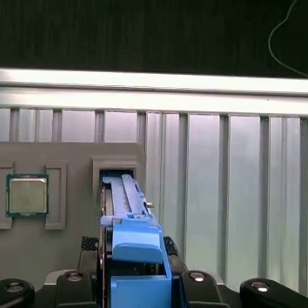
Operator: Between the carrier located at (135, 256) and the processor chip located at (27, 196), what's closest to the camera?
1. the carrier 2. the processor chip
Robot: 1.
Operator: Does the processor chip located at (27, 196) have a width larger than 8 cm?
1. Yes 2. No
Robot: 2.
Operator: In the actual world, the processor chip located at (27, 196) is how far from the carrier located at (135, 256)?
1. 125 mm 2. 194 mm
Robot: 2.
